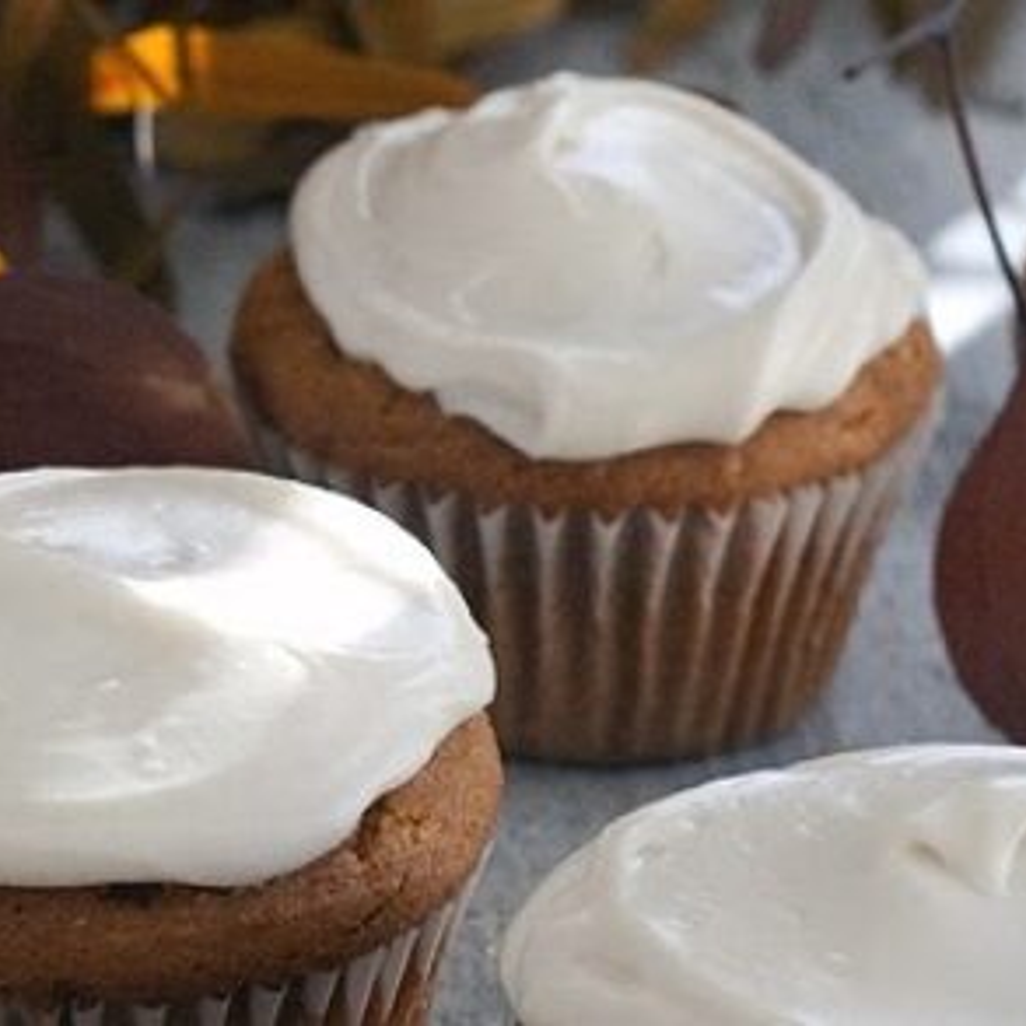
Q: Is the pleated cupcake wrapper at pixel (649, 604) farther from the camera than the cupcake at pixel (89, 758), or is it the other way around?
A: The pleated cupcake wrapper
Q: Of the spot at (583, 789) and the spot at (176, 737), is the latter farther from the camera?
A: No
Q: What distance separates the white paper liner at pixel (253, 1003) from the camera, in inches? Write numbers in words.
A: Nineteen inches
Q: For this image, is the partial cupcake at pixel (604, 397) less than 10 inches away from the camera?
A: No
